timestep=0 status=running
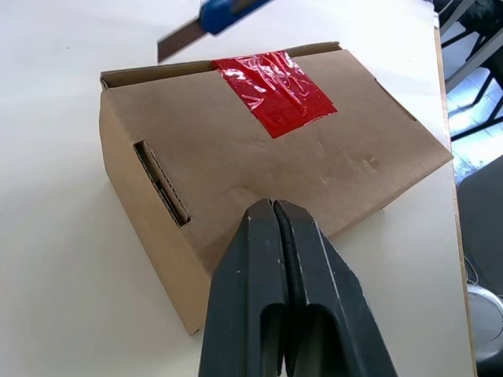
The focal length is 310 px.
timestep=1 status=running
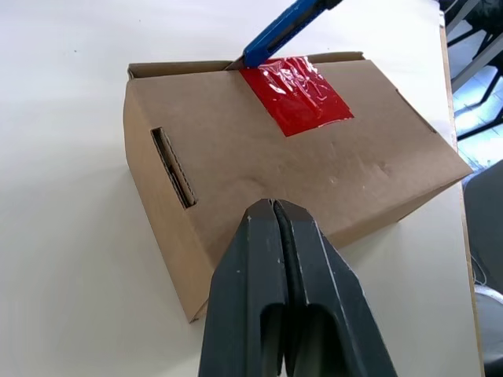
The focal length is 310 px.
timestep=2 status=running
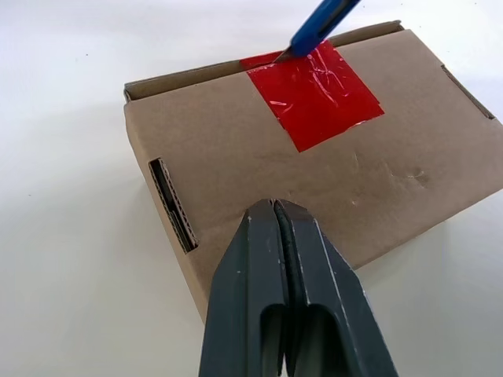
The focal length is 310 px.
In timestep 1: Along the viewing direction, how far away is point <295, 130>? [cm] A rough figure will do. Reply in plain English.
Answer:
Around 13 centimetres.
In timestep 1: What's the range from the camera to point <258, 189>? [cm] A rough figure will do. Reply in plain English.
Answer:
About 11 centimetres from the camera.
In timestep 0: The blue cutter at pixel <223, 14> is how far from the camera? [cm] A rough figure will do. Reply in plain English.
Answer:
The camera is 11 centimetres from the blue cutter at pixel <223, 14>.
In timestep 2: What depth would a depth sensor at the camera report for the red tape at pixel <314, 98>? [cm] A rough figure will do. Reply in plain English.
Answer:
The camera is 12 centimetres from the red tape at pixel <314, 98>.
